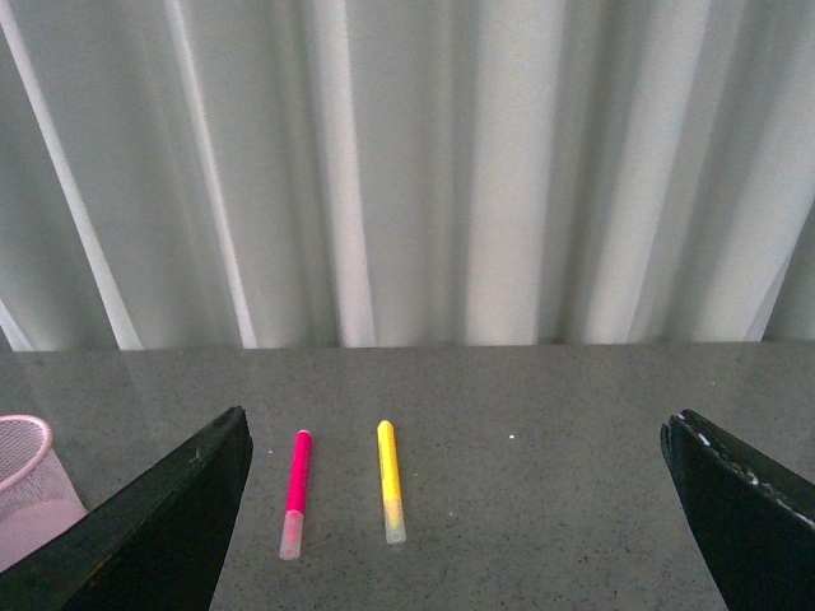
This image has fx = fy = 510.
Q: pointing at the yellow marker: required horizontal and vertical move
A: Move the gripper 1.0 inches left and 11.1 inches down.
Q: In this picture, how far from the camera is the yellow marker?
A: Depth: 18.2 inches.
